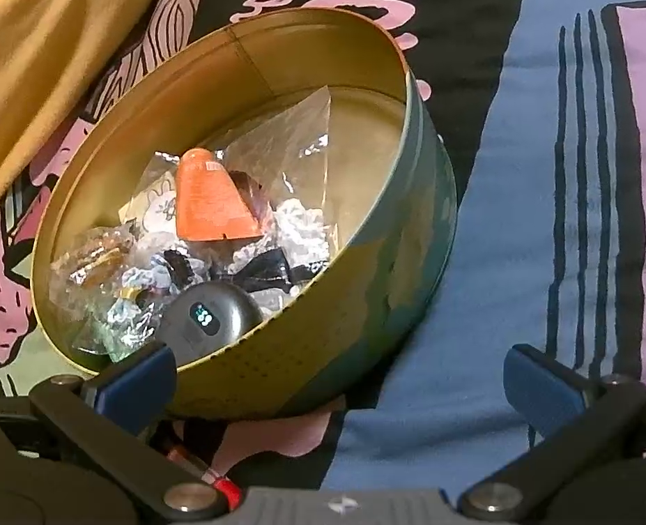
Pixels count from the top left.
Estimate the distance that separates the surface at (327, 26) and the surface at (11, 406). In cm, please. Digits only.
32.1
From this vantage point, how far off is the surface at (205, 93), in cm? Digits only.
40.8
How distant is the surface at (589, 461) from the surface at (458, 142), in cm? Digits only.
28.0
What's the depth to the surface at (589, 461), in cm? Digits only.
6.4
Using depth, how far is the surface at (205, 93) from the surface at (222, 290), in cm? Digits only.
22.1
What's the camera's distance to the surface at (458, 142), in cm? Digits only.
31.9
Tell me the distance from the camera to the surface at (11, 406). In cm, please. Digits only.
8.2
